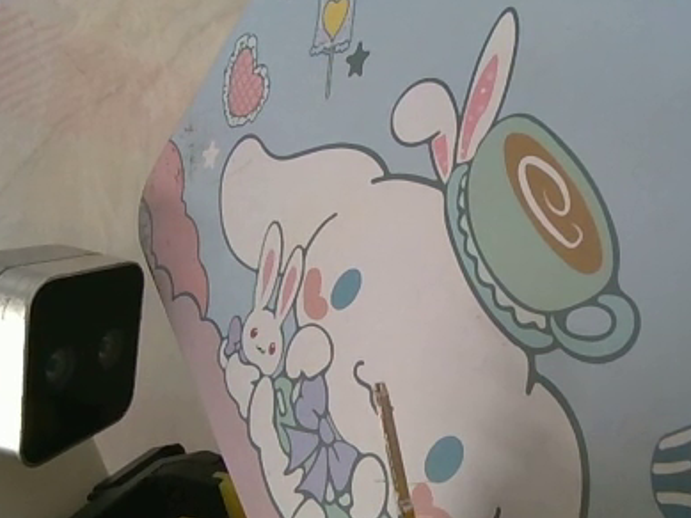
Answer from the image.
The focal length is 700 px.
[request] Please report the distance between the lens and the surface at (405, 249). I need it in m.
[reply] 0.115 meters.
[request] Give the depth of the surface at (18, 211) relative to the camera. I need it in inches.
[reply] 18.2 inches.
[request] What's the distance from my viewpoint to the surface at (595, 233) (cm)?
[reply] 9.0 centimeters.
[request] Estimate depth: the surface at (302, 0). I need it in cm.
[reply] 15.0 centimeters.
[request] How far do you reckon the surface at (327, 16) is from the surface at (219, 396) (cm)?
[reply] 8.0 centimeters.
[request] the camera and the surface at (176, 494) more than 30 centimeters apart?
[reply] Nope.
